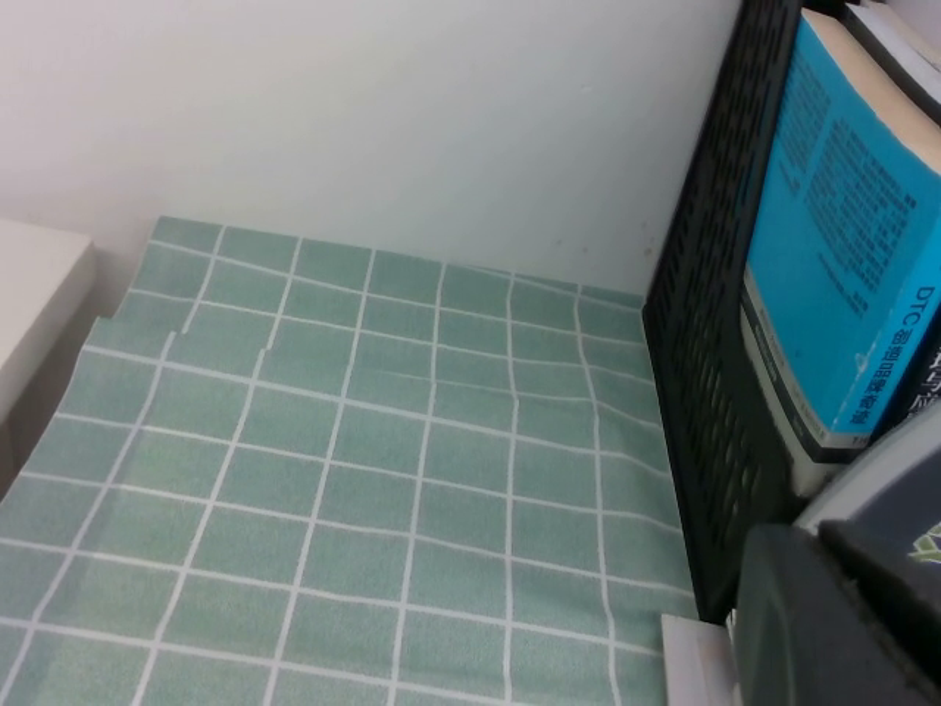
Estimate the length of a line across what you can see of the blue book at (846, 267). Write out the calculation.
Physical size ≈ 18.2 cm
Opposite edges: (798, 491), (888, 75)
Apparent size = √((888 - 798)² + (491 - 75)²) = 426 px
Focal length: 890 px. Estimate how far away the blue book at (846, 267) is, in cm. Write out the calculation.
Distance = focal length × physical size / apparent size = 890 × 18.2 / 426 = 38.0 cm
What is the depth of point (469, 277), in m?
0.679
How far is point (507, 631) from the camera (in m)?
0.431
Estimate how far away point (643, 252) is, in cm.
67.9
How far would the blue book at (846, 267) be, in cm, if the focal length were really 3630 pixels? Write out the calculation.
Distance = focal length × physical size / apparent size = 3630 × 18.2 / 426 = 155.1 cm
